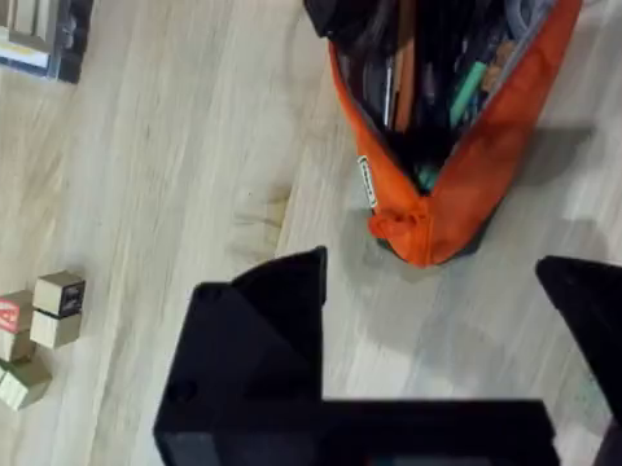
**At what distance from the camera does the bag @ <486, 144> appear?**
11.2 in from the camera.

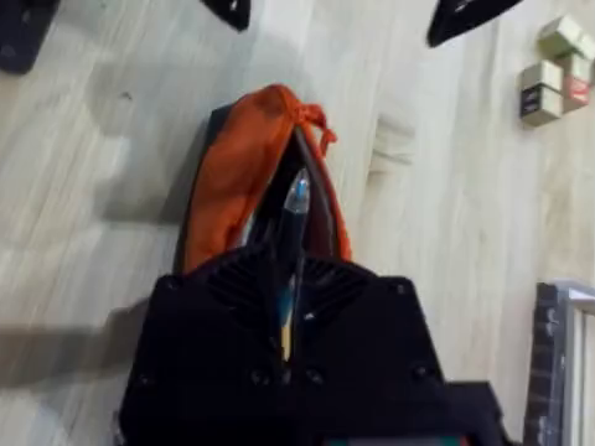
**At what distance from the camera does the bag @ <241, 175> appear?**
11.5 in from the camera.

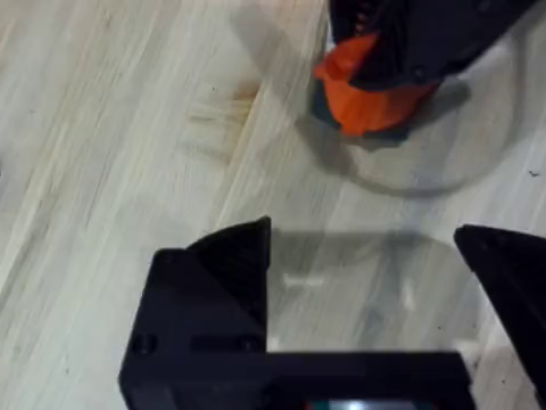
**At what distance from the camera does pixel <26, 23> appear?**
14.5 in from the camera.

